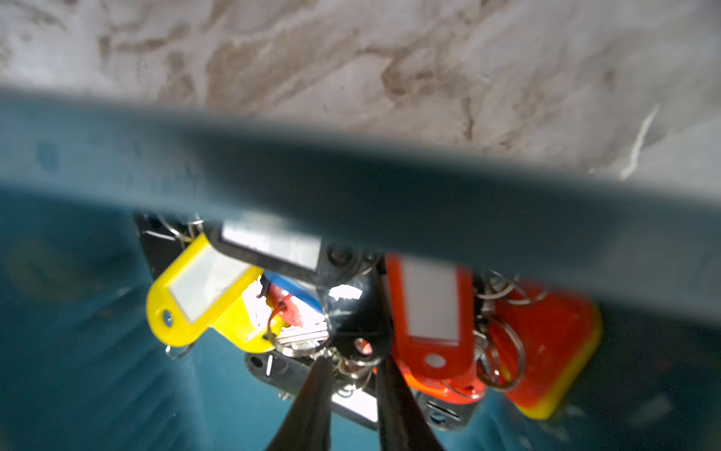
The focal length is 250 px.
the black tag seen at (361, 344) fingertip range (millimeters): 22
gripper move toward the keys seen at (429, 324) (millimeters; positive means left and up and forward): -20, 32, -10
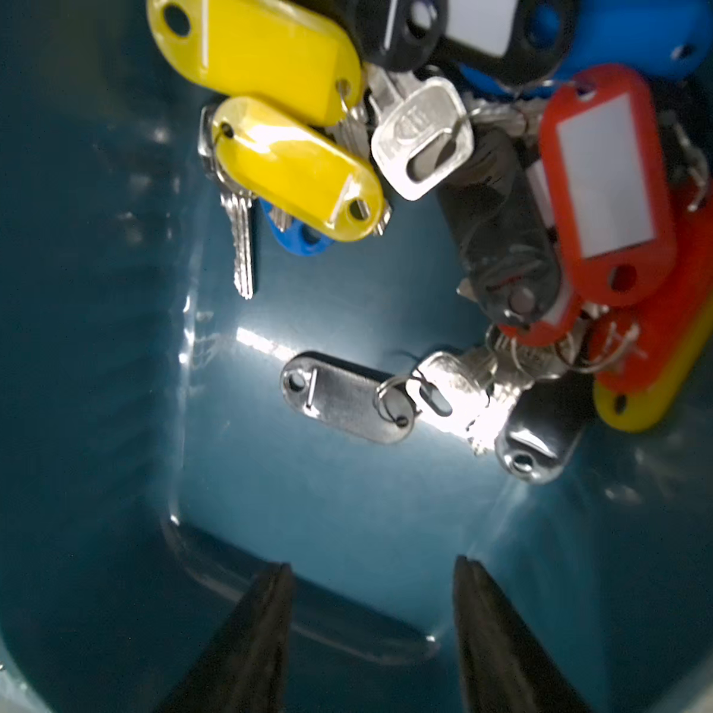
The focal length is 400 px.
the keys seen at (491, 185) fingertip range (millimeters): 93
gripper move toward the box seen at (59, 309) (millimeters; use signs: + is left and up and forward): 82, 51, 34
